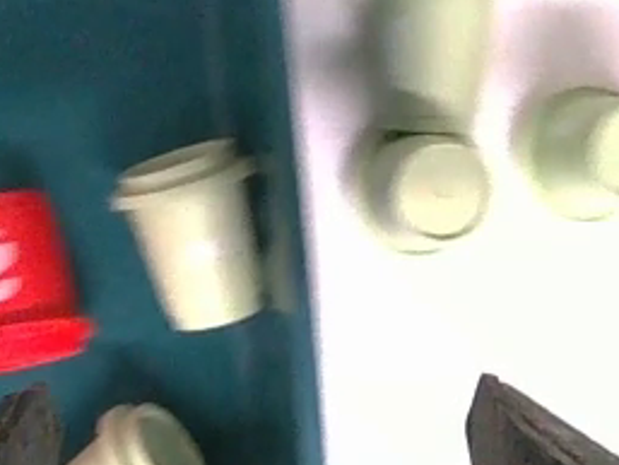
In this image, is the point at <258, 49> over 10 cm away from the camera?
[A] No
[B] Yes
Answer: [B]
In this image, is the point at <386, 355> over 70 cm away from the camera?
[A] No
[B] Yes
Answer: [A]
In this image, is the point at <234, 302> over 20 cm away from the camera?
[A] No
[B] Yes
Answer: [B]
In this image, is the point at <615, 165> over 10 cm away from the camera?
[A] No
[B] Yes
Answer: [B]
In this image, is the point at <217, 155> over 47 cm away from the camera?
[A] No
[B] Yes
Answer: [A]
